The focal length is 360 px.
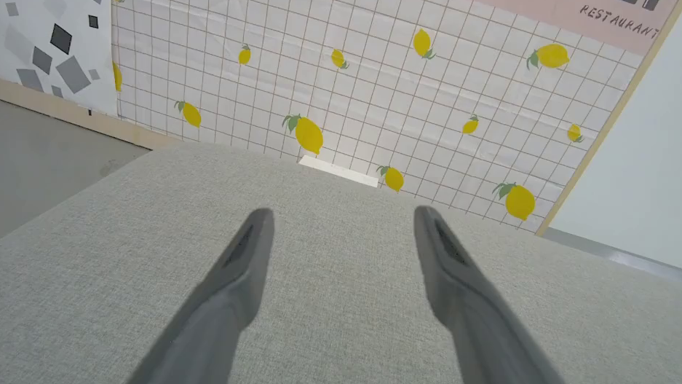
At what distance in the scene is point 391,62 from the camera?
844 millimetres

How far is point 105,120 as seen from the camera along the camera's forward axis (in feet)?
3.383

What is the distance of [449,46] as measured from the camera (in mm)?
811

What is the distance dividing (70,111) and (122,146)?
191mm

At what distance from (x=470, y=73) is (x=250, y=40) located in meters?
0.531

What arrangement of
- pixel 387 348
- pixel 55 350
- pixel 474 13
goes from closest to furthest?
pixel 55 350 → pixel 387 348 → pixel 474 13

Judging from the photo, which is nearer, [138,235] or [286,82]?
[138,235]

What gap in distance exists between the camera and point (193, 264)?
265 millimetres

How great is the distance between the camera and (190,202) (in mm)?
333

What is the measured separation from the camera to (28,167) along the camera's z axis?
2.799ft

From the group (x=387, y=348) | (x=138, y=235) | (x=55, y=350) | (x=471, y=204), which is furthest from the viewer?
(x=471, y=204)

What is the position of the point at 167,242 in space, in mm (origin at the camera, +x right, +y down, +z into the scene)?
(-138, 40, 280)

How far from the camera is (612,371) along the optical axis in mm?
271

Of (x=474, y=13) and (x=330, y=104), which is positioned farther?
(x=330, y=104)

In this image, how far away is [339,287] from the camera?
0.915 feet

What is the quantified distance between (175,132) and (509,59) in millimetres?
886

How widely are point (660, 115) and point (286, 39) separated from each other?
101.7 cm

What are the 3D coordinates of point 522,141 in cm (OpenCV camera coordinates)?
(44.1, -12.4, 87.9)

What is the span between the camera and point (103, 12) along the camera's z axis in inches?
34.71

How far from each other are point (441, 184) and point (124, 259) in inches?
32.59

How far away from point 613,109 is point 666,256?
669mm

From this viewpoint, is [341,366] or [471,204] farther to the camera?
[471,204]

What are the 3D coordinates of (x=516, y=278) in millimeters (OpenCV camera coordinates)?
(169, 83, 349)
